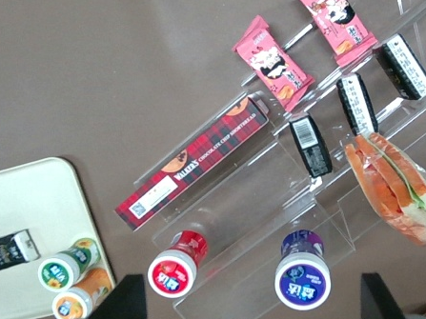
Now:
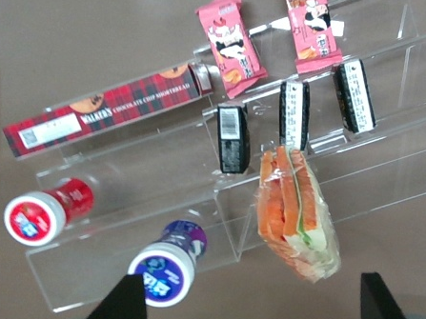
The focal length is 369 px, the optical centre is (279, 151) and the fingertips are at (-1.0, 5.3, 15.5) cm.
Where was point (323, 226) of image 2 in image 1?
out of view
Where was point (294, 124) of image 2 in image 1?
[362, 112]
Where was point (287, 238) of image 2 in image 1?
[404, 209]
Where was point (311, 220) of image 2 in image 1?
[421, 185]
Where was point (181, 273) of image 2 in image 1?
[320, 273]
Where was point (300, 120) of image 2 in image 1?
[365, 107]
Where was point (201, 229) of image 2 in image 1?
[313, 233]
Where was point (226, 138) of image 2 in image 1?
[306, 147]
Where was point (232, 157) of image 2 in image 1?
[317, 161]
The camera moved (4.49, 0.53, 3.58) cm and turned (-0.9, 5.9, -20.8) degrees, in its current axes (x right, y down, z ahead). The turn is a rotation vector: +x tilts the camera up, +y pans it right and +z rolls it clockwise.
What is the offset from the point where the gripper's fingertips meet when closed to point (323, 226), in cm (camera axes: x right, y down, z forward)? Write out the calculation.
Same point in image 1: out of view, so can't triangulate
Estimated depth: about 29.1 cm
Right of the camera = (x - centre x) * depth / focal length = (323 - 279) * 29.1 / 369 = 3.5 cm
Down from the camera = (y - centre y) * depth / focal length = (226 - 151) * 29.1 / 369 = 5.9 cm
From the fingertips = (right, down, depth) - fingertips = (3.5, 5.9, 29.1) - (-1.0, 5.3, 15.5) = (4.5, 0.6, 13.6) cm
Is that point where the fingertips would close? no
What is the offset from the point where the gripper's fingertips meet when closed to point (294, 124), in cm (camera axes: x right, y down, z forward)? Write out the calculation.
Same point in image 1: (362, 112)
Lens distortion: small
With the camera's turn undone = (362, 112) rotated by (0.9, -5.9, 20.8) degrees = (333, 132)
Shift in x = 333 - 294 = 39 px
Pixels from centre = 333 - 279 = 54 px
Depth = (focal length * move right - pixels from centre * move ahead) / shift = (369 * 4.49 - 54 * 3.58) / 39 = (1656.81 - 193.32) / 39 = 1463.49 / 39 = 37.5 cm
Right of the camera = (x - centre x) * depth / focal length = (294 - 279) * 37.5 / 369 = 1.5 cm
Down from the camera = (y - centre y) * depth / focal length = (124 - 151) * 37.5 / 369 = -2.7 cm
From the fingertips = (right, down, depth) - fingertips = (1.5, -2.7, 37.5) - (-1.0, 5.3, 15.5) = (2.5, -8.0, 22.0) cm
Is that point where the fingertips would close? no
